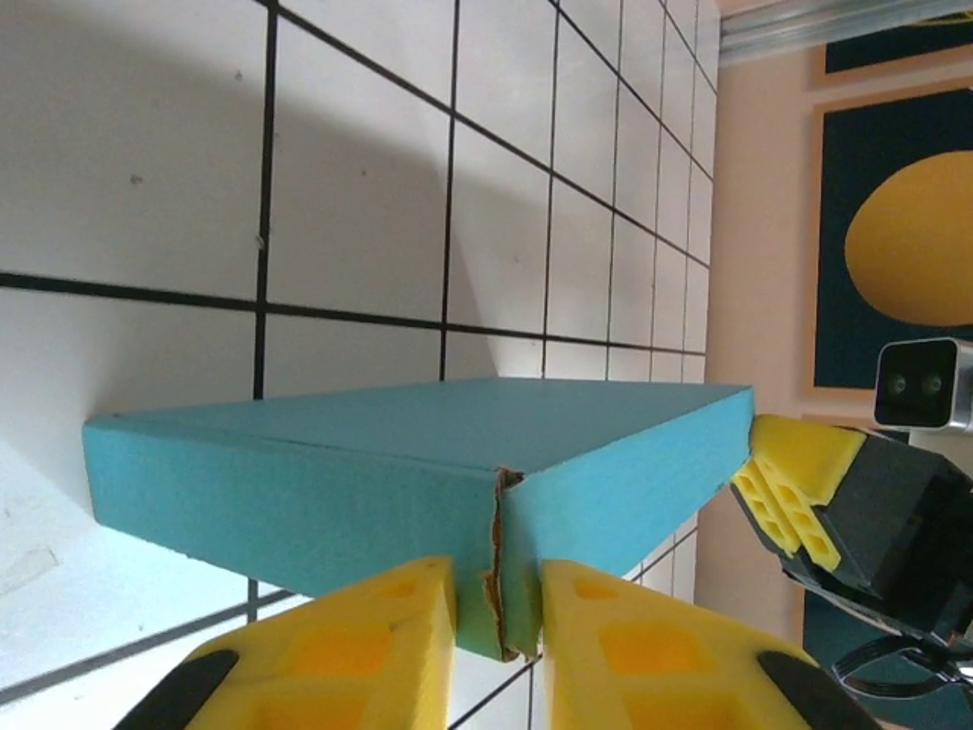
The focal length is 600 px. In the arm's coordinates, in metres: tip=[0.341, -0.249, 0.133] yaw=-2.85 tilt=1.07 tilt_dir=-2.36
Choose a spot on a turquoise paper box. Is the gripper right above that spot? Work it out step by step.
Turquoise paper box: at (309, 493)
Spot straight below the gripper: (351, 551)
Gap right in the picture ≈ -0.002 m
Gap up in the picture ≈ 0.010 m
Picture right, in the arm's axes = (cos(yaw), sin(yaw)) = (cos(-2.85), sin(-2.85)) = (-0.958, -0.287)
Picture up, in the arm's axes = (-sin(yaw), cos(yaw)) = (0.287, -0.958)
Move = gap right · picture right + gap up · picture up = -0.002 · (-0.958, -0.287) + 0.010 · (0.287, -0.958) = (0.005, -0.009) m
Goal = tip + move = (0.341, -0.249) + (0.005, -0.009) = (0.346, -0.258) m
Distance to move = √(0.005² + (-0.009)²) = 0.010 m
Lined up (within 0.02 m)? 0.010 < 0.02, so yes
